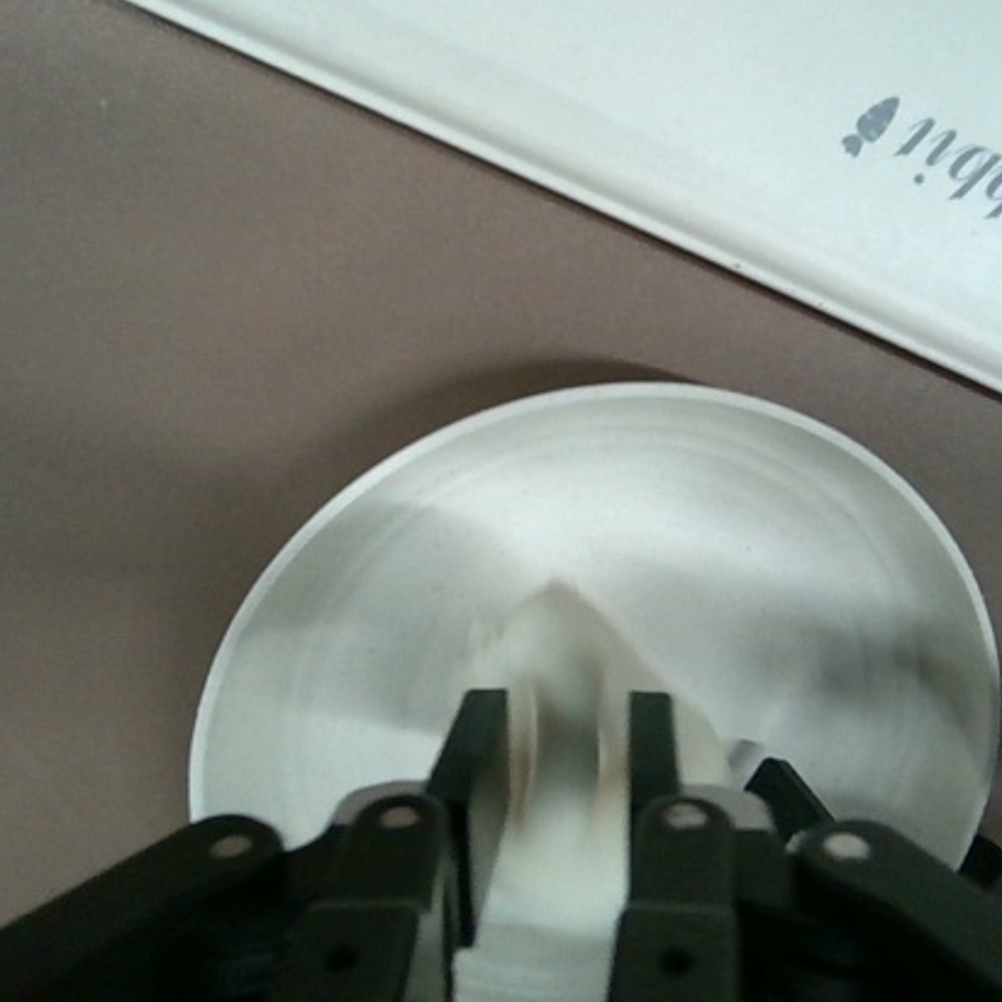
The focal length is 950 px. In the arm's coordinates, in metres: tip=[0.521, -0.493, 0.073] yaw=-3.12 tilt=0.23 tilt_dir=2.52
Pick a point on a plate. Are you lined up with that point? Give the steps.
Plate: at (576, 549)
Where the gripper would land: (558, 754)
Gap right in the picture ≈ 0.012 m
Gap up in the picture ≈ 0.017 m
Picture right, in the arm's axes = (cos(yaw), sin(yaw)) = (cos(-3.12), sin(-3.12)) = (-1.000, -0.022)
Picture up, in the arm's axes = (-sin(yaw), cos(yaw)) = (0.022, -1.000)
Move = gap right × picture right + gap up × picture up = 0.012 × (-1.000, -0.022) + 0.017 × (0.022, -1.000) = (-0.012, -0.017) m
Target = tip + move = (0.521, -0.493) + (-0.012, -0.017) = (0.509, -0.510) m
Length of the move = √((-0.012)² + (-0.017)²) = 0.021 m
Lined up (within 0.02 m)? 0.021 ≥ 0.02, so no
